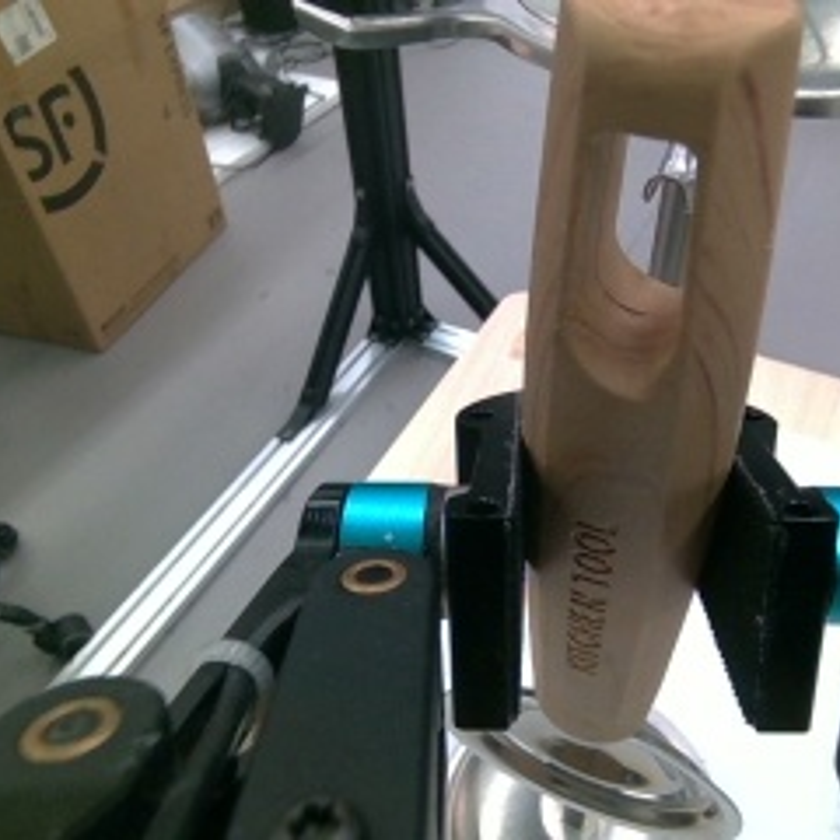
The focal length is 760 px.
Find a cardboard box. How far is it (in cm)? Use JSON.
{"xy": [54, 180], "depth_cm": 133.0}
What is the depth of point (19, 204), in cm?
129.5
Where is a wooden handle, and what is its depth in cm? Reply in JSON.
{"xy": [677, 68], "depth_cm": 6.6}
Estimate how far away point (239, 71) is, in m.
2.071
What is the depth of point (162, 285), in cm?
167.7
